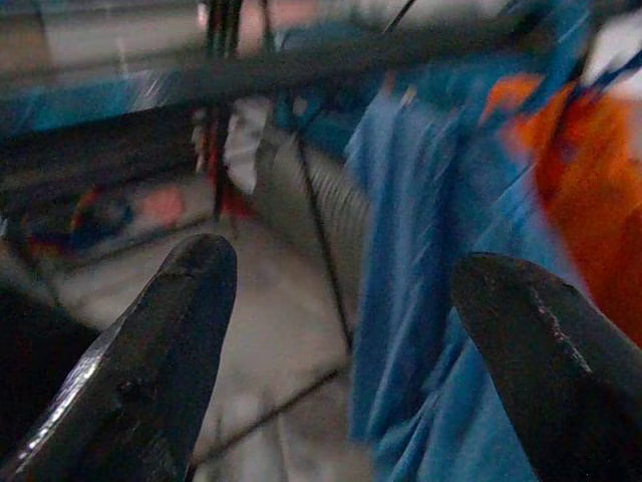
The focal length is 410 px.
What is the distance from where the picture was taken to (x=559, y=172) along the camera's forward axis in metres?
0.33

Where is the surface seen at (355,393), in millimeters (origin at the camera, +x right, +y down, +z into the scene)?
(36, 182, 489)

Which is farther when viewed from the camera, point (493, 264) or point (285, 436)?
point (285, 436)

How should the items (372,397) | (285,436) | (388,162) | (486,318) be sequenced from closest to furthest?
(486,318), (388,162), (372,397), (285,436)

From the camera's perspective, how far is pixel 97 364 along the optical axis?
0.199 feet

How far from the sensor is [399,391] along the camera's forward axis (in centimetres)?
39.4

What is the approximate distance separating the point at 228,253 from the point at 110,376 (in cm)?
4.1

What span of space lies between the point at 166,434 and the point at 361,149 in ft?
1.19

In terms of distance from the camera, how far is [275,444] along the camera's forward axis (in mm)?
837

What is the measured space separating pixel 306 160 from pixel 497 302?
0.79 m

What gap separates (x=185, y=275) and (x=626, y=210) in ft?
1.05

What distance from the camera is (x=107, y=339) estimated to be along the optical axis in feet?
0.21

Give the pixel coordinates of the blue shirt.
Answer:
(431, 302)

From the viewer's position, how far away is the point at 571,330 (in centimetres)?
6.5

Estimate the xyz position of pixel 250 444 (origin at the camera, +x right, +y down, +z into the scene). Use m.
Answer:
(-0.154, 0.417, 0.837)

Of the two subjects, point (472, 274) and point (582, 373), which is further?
point (472, 274)

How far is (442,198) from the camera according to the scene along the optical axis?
12.10 inches

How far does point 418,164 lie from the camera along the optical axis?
321mm
